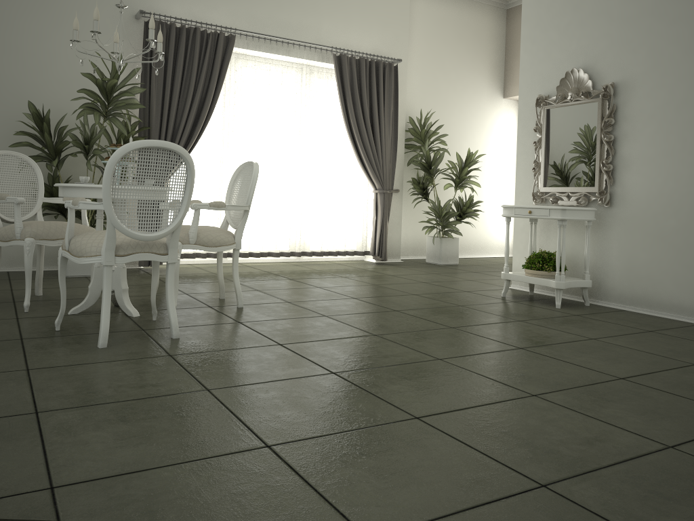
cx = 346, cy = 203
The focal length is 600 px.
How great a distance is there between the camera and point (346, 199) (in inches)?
297

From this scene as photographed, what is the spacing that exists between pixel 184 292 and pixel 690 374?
3.58 m

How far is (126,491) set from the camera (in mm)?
1568

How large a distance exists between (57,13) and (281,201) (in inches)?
119

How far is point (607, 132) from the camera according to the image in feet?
16.2

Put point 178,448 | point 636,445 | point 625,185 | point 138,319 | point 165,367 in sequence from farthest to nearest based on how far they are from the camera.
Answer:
1. point 625,185
2. point 138,319
3. point 165,367
4. point 636,445
5. point 178,448

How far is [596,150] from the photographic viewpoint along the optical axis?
5.00 metres

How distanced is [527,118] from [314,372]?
153 inches

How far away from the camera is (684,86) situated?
4.44 m

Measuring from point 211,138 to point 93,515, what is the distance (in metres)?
5.47

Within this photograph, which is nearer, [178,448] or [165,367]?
[178,448]

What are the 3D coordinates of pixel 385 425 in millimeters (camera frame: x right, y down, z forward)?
(137, 777, 2099)

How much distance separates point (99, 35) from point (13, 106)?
110 centimetres

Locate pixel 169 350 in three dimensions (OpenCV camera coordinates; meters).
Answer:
(-0.89, 0.74, 3.01)

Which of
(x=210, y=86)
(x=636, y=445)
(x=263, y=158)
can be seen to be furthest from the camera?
(x=263, y=158)

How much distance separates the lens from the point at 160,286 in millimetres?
5110

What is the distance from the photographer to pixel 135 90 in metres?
5.66

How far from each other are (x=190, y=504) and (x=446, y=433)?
91 centimetres

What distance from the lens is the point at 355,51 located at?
7.43 meters

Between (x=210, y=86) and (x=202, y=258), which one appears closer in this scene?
(x=210, y=86)

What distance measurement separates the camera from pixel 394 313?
4.27 meters

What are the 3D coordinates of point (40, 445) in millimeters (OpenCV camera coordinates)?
(-939, 739, 1833)

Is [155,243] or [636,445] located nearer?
[636,445]
